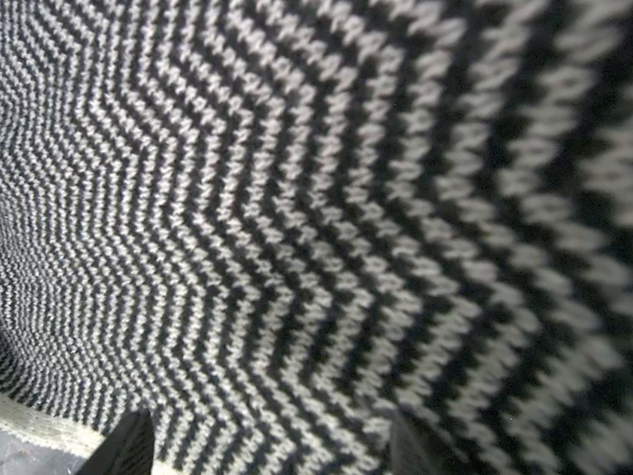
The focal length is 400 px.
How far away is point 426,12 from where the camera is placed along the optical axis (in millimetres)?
77

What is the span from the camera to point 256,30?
0.310 feet

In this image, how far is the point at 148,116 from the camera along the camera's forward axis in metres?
0.12

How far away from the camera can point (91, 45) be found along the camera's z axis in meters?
0.13

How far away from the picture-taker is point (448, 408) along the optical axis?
95 millimetres

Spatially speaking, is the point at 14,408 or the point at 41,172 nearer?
the point at 41,172

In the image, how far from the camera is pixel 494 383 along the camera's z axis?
0.293 feet

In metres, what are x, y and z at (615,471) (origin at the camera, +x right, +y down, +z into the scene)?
(0.052, 0.038, 0.080)

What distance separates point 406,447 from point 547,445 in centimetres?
2.6

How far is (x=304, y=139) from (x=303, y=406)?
0.07 meters

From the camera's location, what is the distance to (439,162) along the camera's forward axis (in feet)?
0.28

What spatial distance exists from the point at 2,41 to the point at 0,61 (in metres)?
0.01

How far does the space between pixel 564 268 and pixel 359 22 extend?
0.194 ft

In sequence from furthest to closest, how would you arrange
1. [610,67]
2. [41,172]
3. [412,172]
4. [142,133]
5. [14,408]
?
1. [14,408]
2. [41,172]
3. [142,133]
4. [412,172]
5. [610,67]

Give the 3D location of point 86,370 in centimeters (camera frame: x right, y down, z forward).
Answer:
(-10.6, 5.6, 17.9)

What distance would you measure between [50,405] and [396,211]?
8.41 inches

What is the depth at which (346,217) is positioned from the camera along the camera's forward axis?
0.318 feet

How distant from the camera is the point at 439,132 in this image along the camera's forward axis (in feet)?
0.27

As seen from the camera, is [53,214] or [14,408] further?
[14,408]

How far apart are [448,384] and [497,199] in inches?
1.55

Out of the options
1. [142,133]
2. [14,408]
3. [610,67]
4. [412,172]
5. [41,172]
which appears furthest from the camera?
[14,408]

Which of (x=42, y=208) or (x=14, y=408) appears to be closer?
(x=42, y=208)

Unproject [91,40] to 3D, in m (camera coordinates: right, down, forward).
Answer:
(-0.078, -0.063, 0.126)
